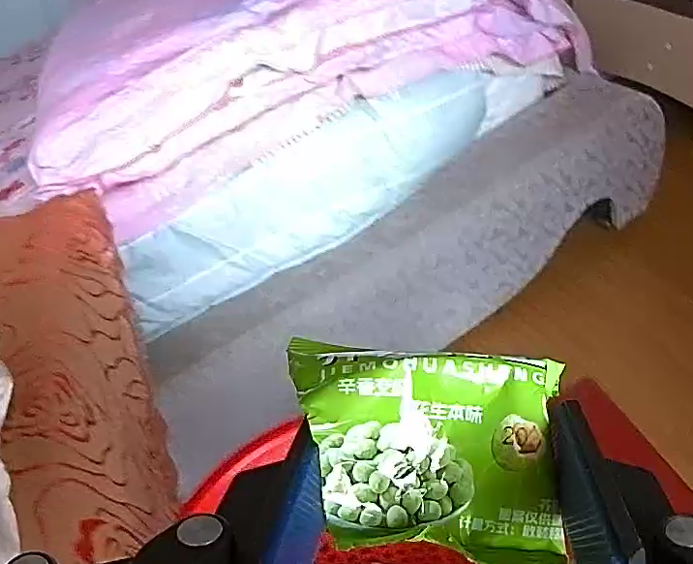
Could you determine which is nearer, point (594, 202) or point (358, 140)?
point (358, 140)

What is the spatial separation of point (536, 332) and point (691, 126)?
844mm

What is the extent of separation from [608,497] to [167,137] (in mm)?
735

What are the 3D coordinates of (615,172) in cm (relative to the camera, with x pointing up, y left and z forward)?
(19.8, -47.8, 98.4)

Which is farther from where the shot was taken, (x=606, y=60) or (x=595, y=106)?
(x=606, y=60)

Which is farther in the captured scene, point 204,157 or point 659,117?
point 659,117

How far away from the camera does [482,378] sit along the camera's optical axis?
0.111 meters

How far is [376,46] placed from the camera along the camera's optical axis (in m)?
0.805

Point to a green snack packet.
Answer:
(439,461)

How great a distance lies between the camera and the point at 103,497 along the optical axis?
0.256 meters

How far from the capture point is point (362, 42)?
2.599 feet

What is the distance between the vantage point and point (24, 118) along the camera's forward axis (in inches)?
43.68

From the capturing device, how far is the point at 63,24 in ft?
4.240

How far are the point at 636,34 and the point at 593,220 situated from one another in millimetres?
578

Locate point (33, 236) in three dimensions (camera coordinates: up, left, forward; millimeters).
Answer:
(32, 237, 403)

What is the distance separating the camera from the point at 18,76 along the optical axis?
1516 mm

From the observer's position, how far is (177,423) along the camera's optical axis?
2.494 ft

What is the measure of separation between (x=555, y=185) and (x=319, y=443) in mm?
902
